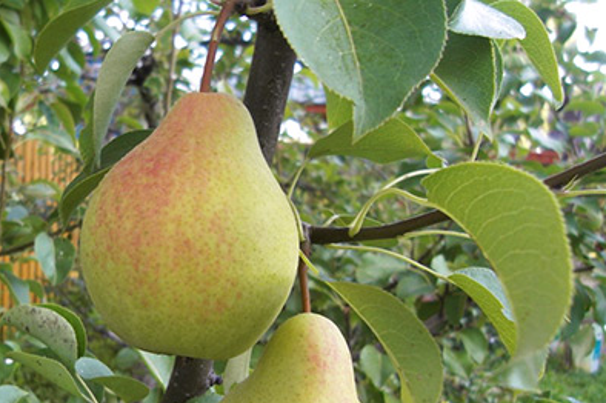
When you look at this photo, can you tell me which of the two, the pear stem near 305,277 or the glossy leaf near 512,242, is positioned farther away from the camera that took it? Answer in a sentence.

Between the pear stem near 305,277 and the glossy leaf near 512,242, the one lying at greater depth is the pear stem.

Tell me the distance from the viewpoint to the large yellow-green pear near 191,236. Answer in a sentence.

Relative to the camera, the large yellow-green pear near 191,236 sits at a depth of 35.9cm.

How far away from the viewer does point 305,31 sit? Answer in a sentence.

The distance from the camera to point 305,31 is 33.6cm.

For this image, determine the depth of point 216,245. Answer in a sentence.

Point 216,245 appears at a camera distance of 36.0cm.

